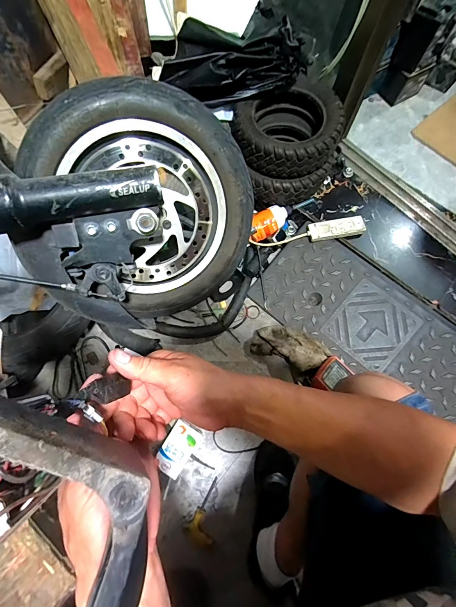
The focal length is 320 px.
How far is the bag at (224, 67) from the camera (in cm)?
70.6
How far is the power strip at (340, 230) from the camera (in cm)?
81.8
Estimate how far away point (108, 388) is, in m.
0.290
